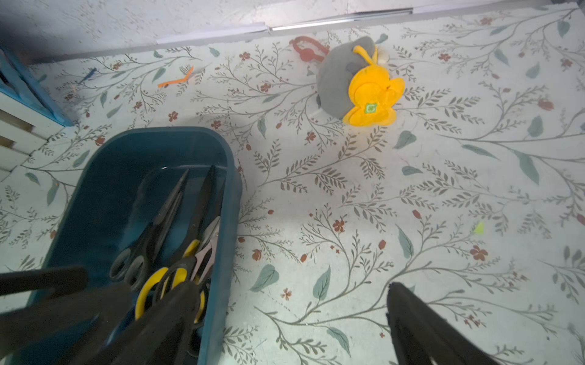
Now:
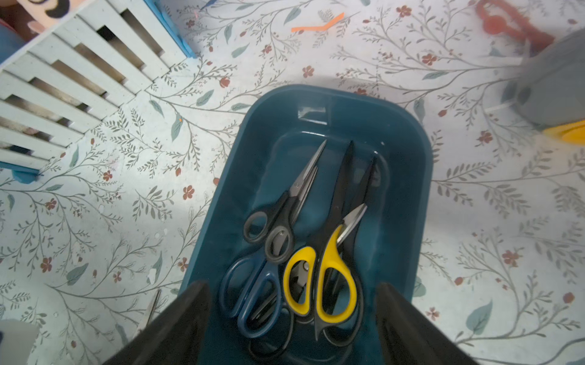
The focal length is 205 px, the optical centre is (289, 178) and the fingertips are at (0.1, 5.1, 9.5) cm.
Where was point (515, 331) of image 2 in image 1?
[349, 285]
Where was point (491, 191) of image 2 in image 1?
[319, 177]
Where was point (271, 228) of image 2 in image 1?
[132, 260]
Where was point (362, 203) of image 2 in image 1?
[218, 216]
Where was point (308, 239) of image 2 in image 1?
[168, 260]
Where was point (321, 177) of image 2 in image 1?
[188, 201]
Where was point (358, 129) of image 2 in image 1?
[215, 154]
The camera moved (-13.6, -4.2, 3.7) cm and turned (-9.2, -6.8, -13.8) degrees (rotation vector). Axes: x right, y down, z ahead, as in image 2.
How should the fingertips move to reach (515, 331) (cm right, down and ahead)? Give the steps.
In image 1: (349, 285)
Lens distortion: small
With the camera's turn undone = (349, 285) rotated by (9.2, 6.8, 13.8) degrees = (348, 262)
Disparity in x = 348 - 515 = -167 px
Pixels from centre = 348 - 289 = 59 px
Depth = (focal length * move right - pixels from centre * move ahead) / disparity = (205 * (-13.6) - 59 * 3.7) / (-167) = (-2788 - 218.3) / (-167) = -3006.3 / (-167) = 18.0 cm
Right of the camera ~ 20.0 cm
Down from the camera ~ 12.6 cm
Offset = (right, down, depth) - fingertips = (20.0, 12.6, 18.0) - (0.1, 5.1, 9.5) = (19.9, 7.5, 8.5) cm
Between the fingers? no
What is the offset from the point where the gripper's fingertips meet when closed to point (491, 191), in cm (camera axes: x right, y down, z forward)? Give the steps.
In image 1: (319, 177)
Lens distortion: small
With the camera's turn undone = (319, 177) rotated by (9.2, 6.8, 13.8) degrees = (348, 154)
Disparity in x = 348 - 491 = -143 px
Pixels from centre = 348 - 289 = 59 px
Depth = (focal length * move right - pixels from centre * move ahead) / disparity = (205 * (-13.6) - 59 * 3.7) / (-143) = (-2788 - 218.3) / (-143) = -3006.3 / (-143) = 21.0 cm
Right of the camera = (x - centre x) * depth / focal length = (491 - 289) * 21.0 / 205 = 20.7 cm
Down from the camera = (y - centre y) * depth / focal length = (191 - 178) * 21.0 / 205 = 1.3 cm
Offset = (right, down, depth) - fingertips = (20.7, 1.3, 21.0) - (0.1, 5.1, 9.5) = (20.6, -3.8, 11.5) cm
Between the fingers? no
